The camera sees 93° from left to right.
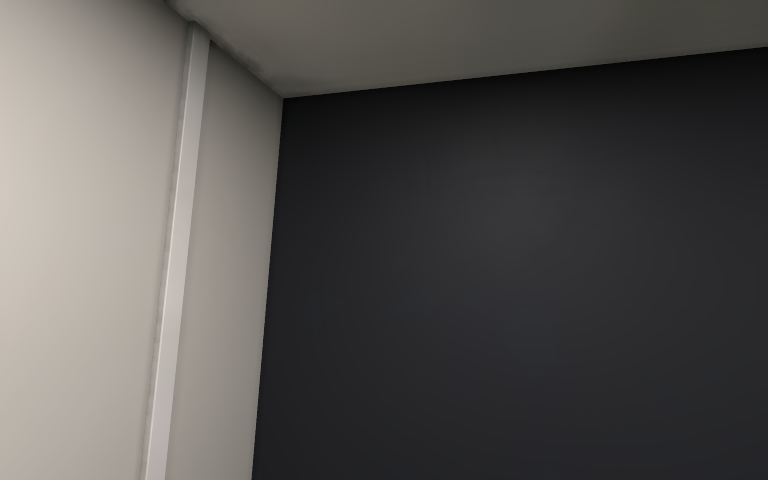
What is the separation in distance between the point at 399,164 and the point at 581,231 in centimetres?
62.1

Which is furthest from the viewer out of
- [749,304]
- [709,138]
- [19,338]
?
[709,138]

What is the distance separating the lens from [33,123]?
0.69 m

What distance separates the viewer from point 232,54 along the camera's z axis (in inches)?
46.28

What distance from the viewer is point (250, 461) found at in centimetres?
133.9

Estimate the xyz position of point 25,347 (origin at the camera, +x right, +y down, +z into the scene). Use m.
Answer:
(-0.687, 0.206, 0.694)

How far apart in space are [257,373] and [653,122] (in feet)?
5.08

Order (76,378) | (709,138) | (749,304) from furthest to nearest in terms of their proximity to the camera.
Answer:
(709,138) > (749,304) > (76,378)

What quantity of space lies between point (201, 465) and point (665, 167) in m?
1.64

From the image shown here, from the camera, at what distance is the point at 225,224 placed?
1183 millimetres

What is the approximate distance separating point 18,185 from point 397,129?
1004 mm

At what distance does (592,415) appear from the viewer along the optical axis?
103.2 centimetres

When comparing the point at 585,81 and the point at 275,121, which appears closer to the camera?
the point at 585,81

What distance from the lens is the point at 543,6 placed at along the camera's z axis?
890mm

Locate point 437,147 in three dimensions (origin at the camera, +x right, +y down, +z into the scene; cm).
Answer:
(18.4, -31.8, 124.7)

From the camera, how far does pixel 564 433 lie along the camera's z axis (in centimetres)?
104.9

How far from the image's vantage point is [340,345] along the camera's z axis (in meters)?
1.29

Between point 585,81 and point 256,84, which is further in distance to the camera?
point 256,84

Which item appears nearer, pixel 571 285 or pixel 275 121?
pixel 571 285

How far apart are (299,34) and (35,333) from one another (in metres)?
0.96

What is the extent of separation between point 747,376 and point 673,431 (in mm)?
231

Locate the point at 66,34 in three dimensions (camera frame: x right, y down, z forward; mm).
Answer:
(-651, -421, 743)

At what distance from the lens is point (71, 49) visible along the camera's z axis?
0.75 meters
